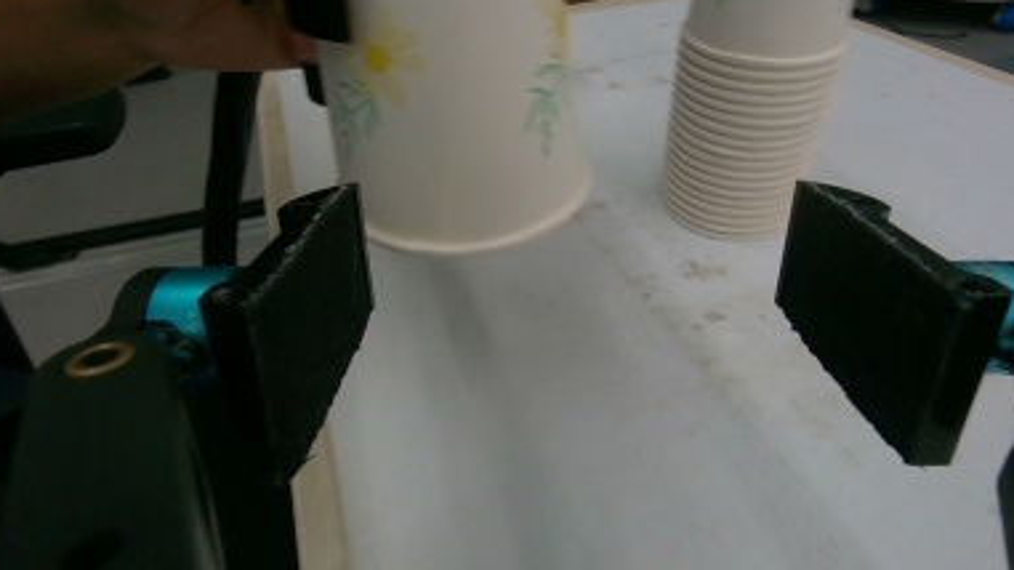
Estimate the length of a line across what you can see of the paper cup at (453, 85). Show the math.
Real size ≈ 5.3 cm
Opposite edges: (329, 102), (569, 70)
Size in pixels = √((569 - 329)² + (102 - 70)²) = 242 px
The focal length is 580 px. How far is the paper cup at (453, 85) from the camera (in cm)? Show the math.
Depth = focal length × real size / size in pixels = 580 × 5.3 / 242 = 12.7 cm
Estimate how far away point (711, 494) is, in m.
0.19
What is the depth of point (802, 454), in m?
0.20
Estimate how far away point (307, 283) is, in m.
0.08
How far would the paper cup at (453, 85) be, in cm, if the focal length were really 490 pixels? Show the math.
Depth = focal length × real size / size in pixels = 490 × 5.3 / 242 = 10.7 cm
